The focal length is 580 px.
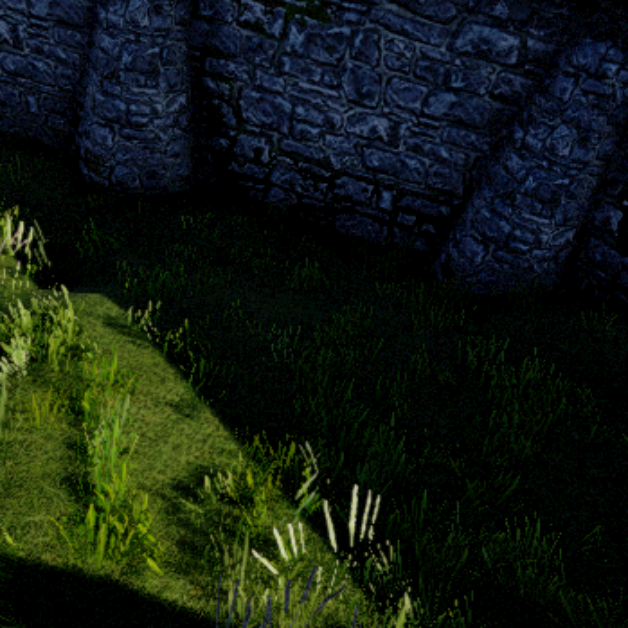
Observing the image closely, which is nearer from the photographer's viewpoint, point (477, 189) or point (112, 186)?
point (477, 189)

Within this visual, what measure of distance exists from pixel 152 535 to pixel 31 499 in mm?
1051

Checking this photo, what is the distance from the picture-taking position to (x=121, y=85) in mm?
10843

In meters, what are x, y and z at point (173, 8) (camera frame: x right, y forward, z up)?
(-2.60, 10.46, 5.73)

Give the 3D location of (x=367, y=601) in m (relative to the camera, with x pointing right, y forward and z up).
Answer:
(0.47, 5.03, -2.40)

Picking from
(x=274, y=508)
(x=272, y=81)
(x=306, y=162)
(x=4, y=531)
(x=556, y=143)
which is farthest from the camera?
(x=306, y=162)

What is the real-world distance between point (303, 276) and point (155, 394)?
175 inches

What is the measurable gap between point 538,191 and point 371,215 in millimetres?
3878

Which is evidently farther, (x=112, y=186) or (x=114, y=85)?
(x=112, y=186)

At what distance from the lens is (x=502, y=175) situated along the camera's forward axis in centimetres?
1001

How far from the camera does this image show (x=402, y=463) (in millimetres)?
6121

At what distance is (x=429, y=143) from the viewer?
36.4 ft

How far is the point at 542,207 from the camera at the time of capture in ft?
31.9

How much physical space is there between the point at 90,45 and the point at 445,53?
7.30 metres

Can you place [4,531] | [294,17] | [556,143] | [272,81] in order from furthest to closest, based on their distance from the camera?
[272,81] > [294,17] > [556,143] > [4,531]

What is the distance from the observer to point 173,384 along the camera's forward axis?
6880 mm

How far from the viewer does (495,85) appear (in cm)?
1006

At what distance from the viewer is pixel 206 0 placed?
10.6 metres

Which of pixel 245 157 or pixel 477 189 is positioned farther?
pixel 245 157

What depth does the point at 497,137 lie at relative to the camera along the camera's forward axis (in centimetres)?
1063

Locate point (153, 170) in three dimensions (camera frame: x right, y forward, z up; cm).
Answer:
(-325, 1173, 297)

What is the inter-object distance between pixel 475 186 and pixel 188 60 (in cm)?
629

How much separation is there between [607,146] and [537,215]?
61.9 inches
